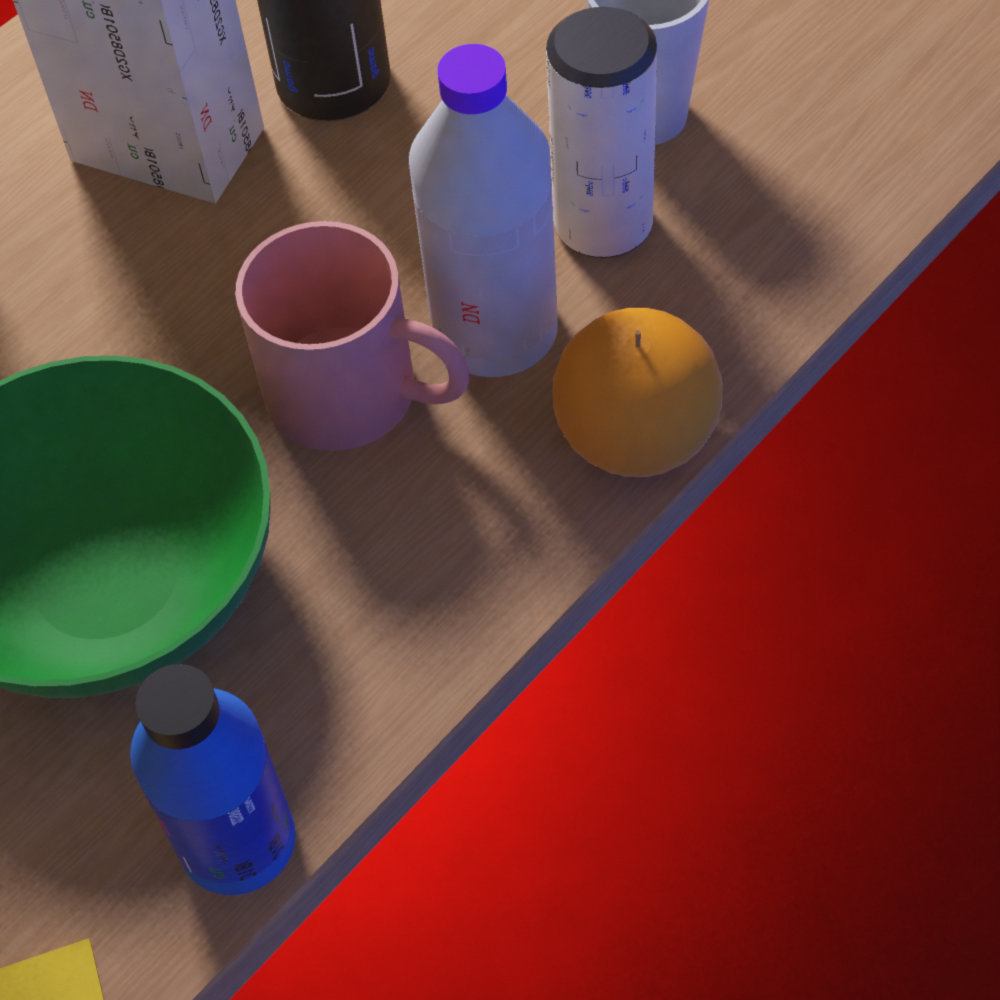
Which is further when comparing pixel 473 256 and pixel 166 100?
pixel 166 100

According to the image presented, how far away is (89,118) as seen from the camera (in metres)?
1.020

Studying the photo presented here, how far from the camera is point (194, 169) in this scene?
101.9cm

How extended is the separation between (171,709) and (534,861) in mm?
876

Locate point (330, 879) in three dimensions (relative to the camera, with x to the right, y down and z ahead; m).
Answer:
(-0.075, 0.169, 0.843)

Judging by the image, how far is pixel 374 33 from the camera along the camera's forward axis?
40.57 inches

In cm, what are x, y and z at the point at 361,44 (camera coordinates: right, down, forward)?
(-7.5, -24.7, 102.5)

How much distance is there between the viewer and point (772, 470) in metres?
1.745

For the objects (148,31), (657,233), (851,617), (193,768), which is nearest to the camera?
(193,768)

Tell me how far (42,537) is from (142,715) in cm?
23.1

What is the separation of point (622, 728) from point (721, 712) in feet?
0.282

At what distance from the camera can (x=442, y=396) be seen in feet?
3.036

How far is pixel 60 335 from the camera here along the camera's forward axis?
3.267ft

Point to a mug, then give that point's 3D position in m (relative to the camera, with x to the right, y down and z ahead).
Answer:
(326, 305), at (-0.089, -0.099, 0.967)

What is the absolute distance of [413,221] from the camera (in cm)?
102.5

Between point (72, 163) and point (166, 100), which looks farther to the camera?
point (72, 163)

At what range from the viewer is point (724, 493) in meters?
1.735

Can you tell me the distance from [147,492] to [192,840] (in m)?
0.219
